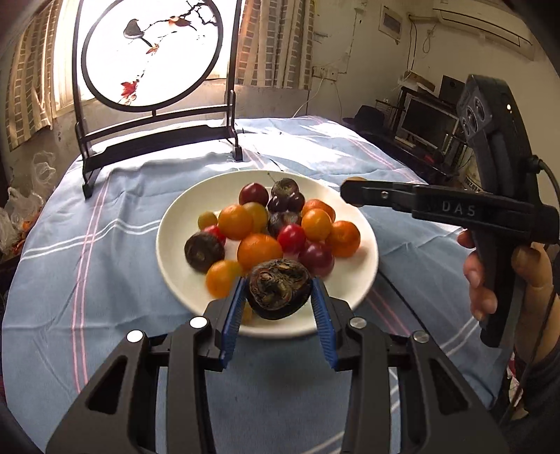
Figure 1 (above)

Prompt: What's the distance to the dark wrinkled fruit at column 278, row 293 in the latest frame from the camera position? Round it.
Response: Around 0.11 m.

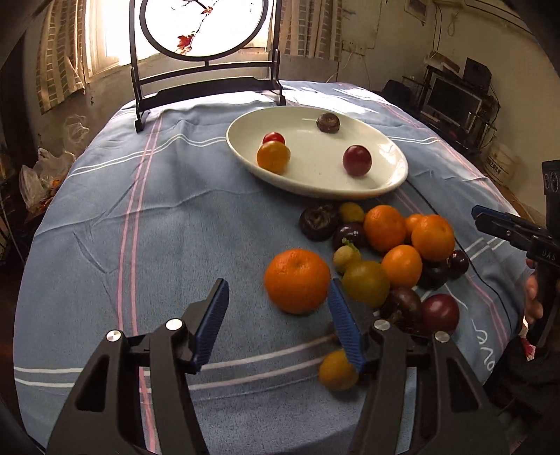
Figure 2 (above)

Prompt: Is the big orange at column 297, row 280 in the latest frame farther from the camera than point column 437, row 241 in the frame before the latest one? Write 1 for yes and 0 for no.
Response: 0

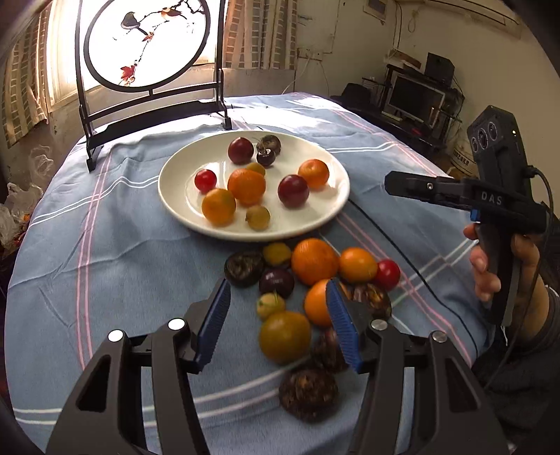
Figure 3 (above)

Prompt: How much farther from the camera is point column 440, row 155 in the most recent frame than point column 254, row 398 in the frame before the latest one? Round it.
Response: 0.97 m.

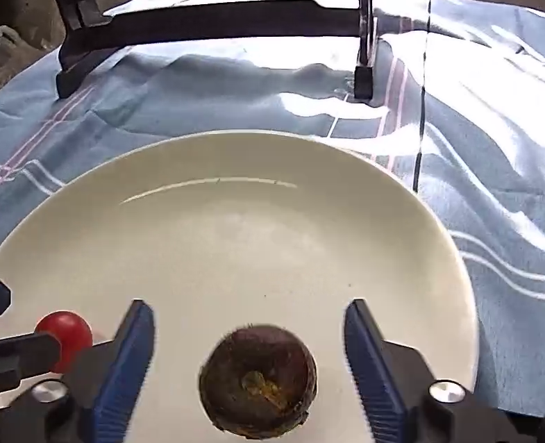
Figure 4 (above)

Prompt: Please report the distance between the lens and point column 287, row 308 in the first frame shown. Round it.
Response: Around 0.11 m.

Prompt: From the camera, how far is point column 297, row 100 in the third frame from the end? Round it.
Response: Around 0.50 m.

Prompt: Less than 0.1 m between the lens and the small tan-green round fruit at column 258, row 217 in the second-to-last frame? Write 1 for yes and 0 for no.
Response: 0

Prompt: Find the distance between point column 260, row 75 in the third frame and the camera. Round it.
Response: Around 1.03 m.

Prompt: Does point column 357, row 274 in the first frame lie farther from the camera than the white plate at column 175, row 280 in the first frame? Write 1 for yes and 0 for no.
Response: 1

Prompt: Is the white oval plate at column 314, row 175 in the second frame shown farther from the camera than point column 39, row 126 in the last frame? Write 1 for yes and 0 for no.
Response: 0

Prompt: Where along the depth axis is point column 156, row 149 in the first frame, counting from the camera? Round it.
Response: Around 0.39 m.

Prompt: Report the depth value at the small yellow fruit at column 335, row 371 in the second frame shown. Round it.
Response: Around 0.10 m.

